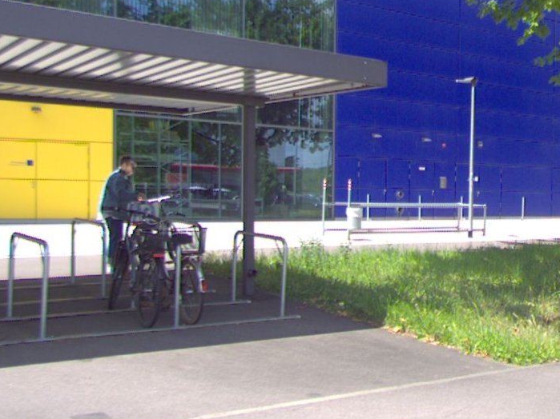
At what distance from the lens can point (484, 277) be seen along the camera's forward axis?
38.9 feet

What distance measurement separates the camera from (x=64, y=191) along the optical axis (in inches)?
910

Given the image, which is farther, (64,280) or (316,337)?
(64,280)

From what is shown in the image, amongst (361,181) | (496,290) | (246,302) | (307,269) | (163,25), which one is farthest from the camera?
(361,181)

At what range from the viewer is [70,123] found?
23.2 meters

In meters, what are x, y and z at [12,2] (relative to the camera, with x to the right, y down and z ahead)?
(-1.94, -1.48, 6.44)

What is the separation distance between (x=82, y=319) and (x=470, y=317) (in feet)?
12.9

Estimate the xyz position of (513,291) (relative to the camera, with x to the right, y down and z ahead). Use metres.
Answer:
(3.44, 1.18, 11.34)

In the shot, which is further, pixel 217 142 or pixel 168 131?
pixel 217 142

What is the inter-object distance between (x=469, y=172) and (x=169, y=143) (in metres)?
18.1

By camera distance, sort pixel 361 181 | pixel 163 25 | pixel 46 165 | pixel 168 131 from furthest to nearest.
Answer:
pixel 168 131 > pixel 361 181 > pixel 46 165 > pixel 163 25

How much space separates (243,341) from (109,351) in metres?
1.16

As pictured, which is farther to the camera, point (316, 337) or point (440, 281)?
point (440, 281)

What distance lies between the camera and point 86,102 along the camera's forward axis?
1174 centimetres

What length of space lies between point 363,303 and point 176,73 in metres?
3.08

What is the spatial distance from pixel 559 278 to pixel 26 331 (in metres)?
8.18

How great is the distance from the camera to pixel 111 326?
8168 mm

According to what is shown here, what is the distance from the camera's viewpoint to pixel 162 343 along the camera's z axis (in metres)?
7.41

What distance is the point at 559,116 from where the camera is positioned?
3320cm

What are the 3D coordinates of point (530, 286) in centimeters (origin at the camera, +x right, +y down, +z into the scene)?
(350, 104, 1072)

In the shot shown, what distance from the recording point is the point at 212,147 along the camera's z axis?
137 ft

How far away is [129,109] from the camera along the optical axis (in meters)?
12.1

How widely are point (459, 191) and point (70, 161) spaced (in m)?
14.3
